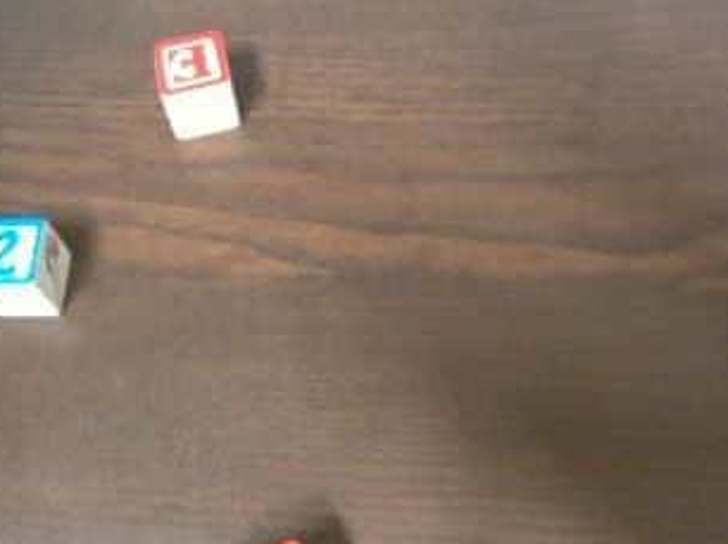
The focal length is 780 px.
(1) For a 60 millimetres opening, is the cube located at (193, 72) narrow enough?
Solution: Yes
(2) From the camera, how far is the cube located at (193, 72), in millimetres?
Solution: Roughly 325 millimetres
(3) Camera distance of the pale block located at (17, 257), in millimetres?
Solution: Roughly 297 millimetres
